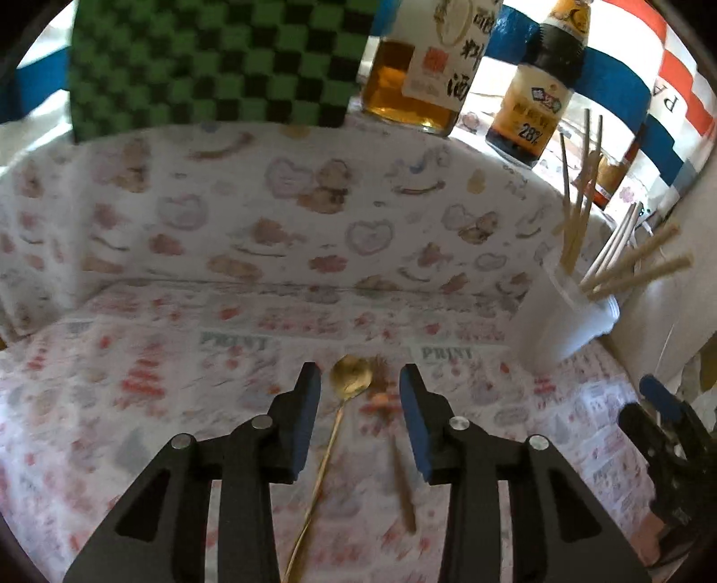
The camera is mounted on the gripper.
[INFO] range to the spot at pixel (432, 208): 7.5 in
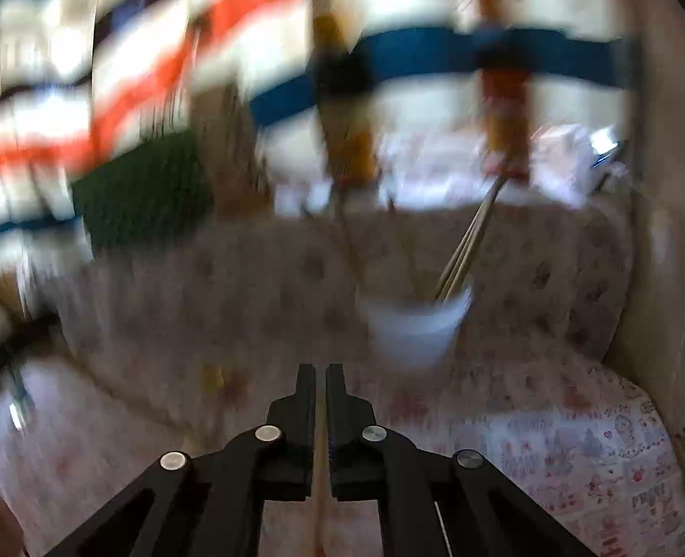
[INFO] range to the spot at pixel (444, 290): 10.0 in
